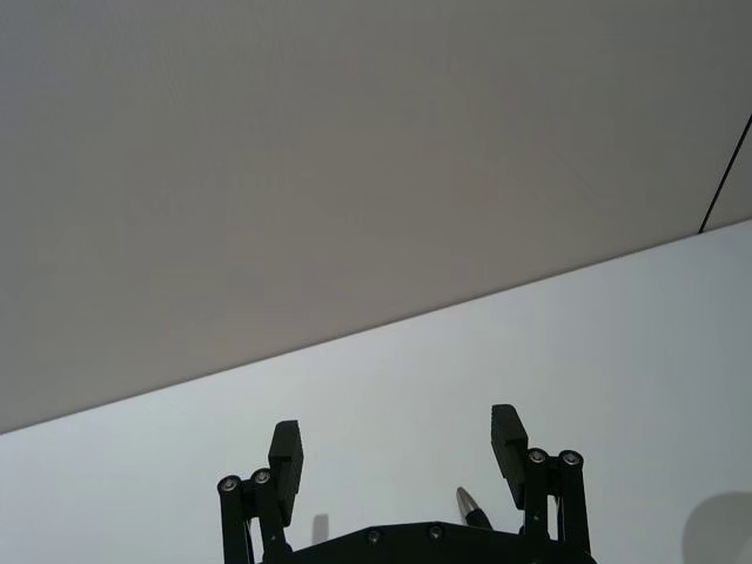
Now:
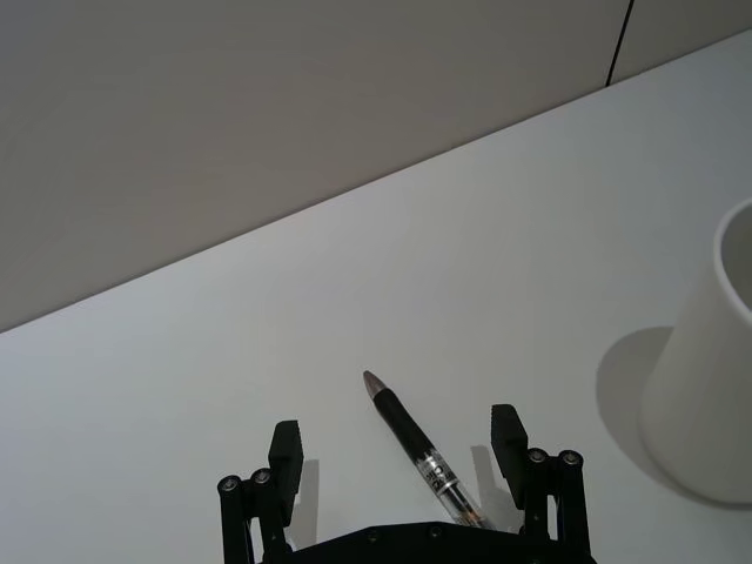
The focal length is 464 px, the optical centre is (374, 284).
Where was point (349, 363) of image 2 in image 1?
[425, 477]
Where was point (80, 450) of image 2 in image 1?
[186, 516]
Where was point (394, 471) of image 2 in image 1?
out of view
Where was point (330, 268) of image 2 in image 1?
[415, 383]
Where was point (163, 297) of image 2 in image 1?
[269, 387]
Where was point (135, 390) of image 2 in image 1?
[236, 469]
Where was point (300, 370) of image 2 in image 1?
[380, 476]
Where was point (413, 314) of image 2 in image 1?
[486, 439]
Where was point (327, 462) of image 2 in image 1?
out of view
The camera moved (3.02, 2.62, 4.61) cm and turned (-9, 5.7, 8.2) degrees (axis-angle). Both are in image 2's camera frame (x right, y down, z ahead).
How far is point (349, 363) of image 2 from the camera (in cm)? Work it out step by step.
In image 1: (425, 477)
Lens distortion: small
Without the rotation = (425, 477) rotated by (9, -5.7, -8.2) degrees = (398, 390)
Parallax in x = 398 − 349 = 49 px
Pixels from centre = 398 − 374 = 24 px
Depth = (focal length × move right − pixels from centre × move ahead) / parallax = (464 × 3.02 − 24 × 4.61) / 49 = (1401.28 − 110.64) / 49 = 1290.64 / 49 = 26.3 cm
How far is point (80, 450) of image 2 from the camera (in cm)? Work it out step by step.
In image 1: (186, 516)
Lens distortion: small
Without the rotation = (186, 516) rotated by (9, -5.7, -8.2) degrees = (175, 465)
Parallax in x = 175 − 80 = 95 px
Pixels from centre = 175 − 374 = -199 px
Depth = (focal length × move right − pixels from centre × move ahead) / parallax = (464 × 3.02 − (-199) × 4.61) / 95 = (1401.28 − (-917.39)) / 95 = 2318.67 / 95 = 24.4 cm
